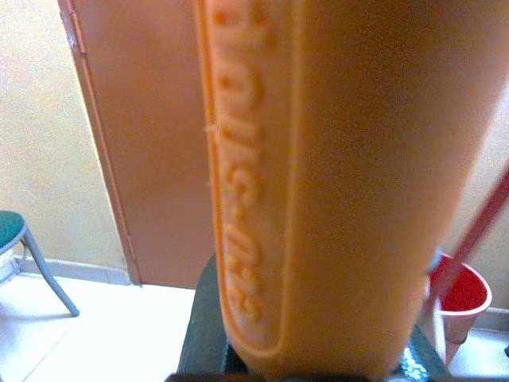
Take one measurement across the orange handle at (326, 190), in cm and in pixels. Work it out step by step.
Physical size ≈ 4.6 cm
Edge pixels: (211, 190), (462, 190)
Apparent size = 462 - 211 = 251 px
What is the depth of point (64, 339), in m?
1.092
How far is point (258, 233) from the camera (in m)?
0.062
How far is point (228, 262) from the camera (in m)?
0.070
